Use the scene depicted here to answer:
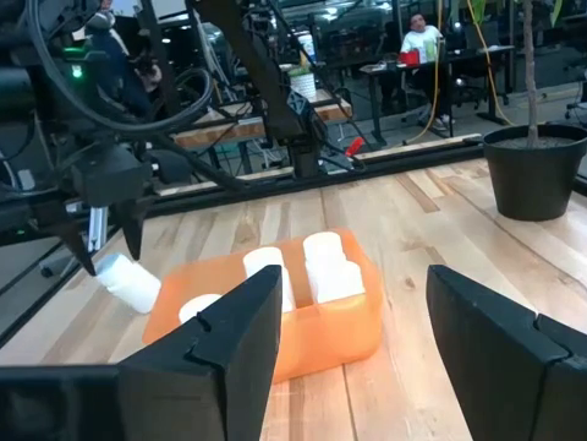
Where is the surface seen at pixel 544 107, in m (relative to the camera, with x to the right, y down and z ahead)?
(2.442, -1.100, 3.670)

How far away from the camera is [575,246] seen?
411 millimetres

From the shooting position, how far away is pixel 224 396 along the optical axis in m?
0.064

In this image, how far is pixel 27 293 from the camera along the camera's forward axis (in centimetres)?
58.1

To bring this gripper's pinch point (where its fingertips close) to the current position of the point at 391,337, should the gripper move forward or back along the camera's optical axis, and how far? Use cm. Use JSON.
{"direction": "forward", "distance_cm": 23.8}

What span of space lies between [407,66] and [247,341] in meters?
3.709

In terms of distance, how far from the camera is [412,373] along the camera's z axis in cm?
30.5

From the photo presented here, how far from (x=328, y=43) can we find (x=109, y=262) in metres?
3.467

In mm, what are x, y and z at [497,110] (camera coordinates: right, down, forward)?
(1830, -984, 3434)

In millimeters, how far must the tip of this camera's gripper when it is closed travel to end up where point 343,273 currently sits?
197

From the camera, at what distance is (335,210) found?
0.645 m

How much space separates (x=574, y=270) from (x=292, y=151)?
0.495 metres

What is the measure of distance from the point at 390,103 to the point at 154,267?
3396mm

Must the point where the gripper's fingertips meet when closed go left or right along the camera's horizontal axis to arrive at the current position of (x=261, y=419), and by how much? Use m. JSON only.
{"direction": "left", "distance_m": 0.026}

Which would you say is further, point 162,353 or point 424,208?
point 424,208

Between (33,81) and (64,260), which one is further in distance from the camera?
(64,260)

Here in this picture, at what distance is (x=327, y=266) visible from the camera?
0.307m

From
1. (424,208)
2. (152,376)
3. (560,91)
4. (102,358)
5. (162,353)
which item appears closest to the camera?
(152,376)

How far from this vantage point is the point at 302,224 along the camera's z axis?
0.613 meters

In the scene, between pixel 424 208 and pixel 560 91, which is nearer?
pixel 424 208

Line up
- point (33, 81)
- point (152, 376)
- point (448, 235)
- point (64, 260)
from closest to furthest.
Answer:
1. point (152, 376)
2. point (33, 81)
3. point (448, 235)
4. point (64, 260)

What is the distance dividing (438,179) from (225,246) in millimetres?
375

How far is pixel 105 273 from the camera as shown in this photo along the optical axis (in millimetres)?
428

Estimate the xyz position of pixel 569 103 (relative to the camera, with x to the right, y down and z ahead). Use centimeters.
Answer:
(259.0, -109.9, 352.6)

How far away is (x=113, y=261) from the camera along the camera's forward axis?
1.423 feet

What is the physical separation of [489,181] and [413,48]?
10.557 feet

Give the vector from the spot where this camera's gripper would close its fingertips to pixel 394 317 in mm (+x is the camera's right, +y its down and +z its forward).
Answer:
(77, 73, 262)
